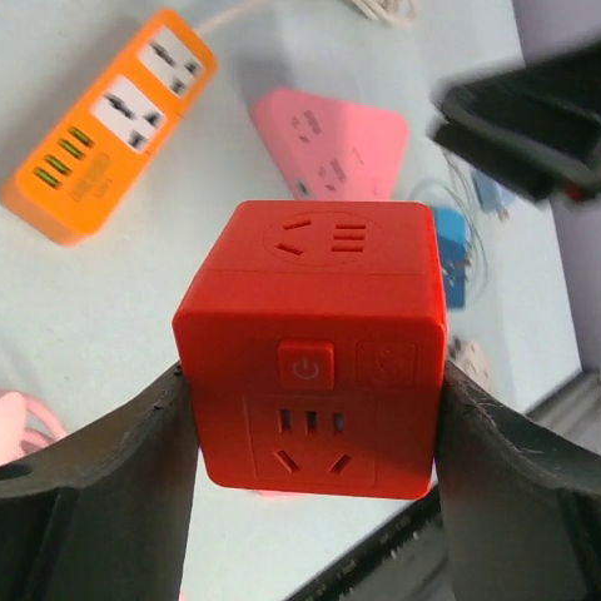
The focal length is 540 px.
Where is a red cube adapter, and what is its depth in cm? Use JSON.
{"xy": [311, 316], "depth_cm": 11.1}
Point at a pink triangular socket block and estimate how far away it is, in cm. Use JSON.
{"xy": [337, 140], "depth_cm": 42.3}
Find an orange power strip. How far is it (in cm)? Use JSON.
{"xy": [64, 190], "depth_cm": 28.4}
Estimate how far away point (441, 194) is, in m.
0.578
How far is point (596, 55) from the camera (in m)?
0.244
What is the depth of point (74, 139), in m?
0.290
